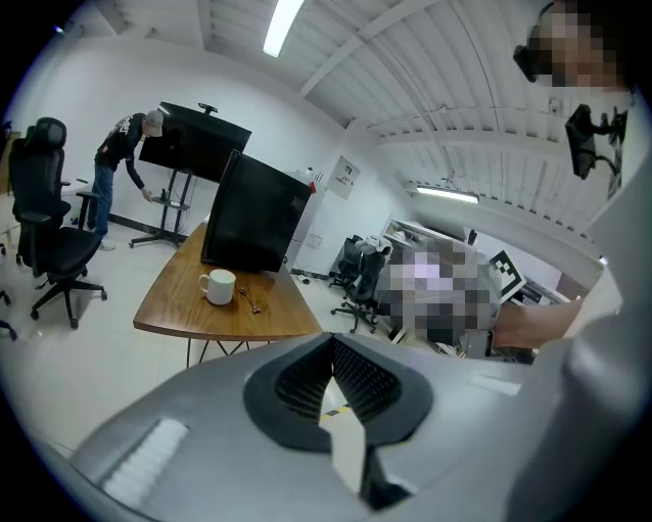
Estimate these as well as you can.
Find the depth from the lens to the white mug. I'd estimate 0.41 m.
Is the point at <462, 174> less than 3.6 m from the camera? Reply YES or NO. YES.
